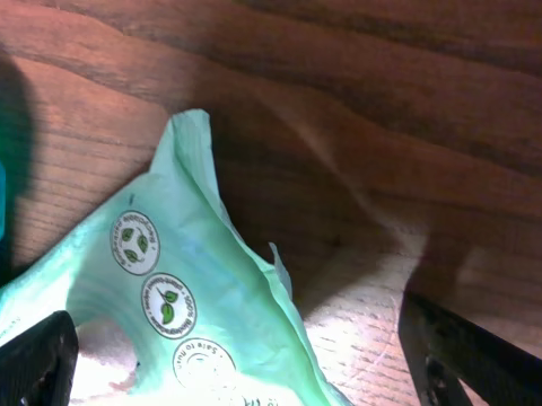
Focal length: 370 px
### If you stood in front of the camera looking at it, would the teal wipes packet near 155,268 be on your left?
no

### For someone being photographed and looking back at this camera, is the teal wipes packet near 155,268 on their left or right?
right

